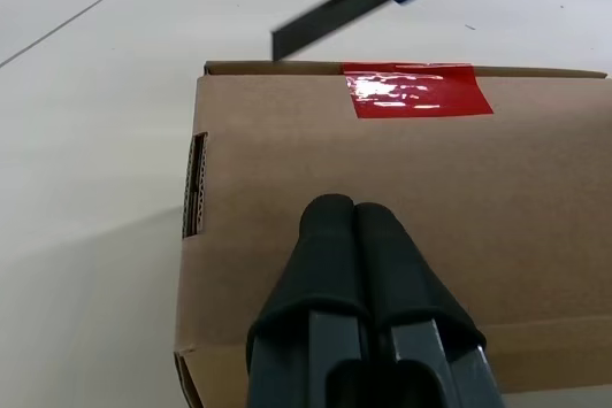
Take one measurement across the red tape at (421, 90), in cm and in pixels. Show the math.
True size ≈ 4.4 cm
Endpoints: (349, 90), (480, 90)
Size in the image = 480 − 349 = 131 px
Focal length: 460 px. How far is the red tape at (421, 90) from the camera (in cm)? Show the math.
Depth = focal length × true size ÷ size in the image = 460 × 4.4 ÷ 131 = 15.5 cm
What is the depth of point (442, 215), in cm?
11.3
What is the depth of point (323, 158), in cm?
12.3
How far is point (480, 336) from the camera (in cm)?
6.3
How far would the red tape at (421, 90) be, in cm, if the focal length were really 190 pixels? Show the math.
Depth = focal length × true size ÷ size in the image = 190 × 4.4 ÷ 131 = 6.4 cm
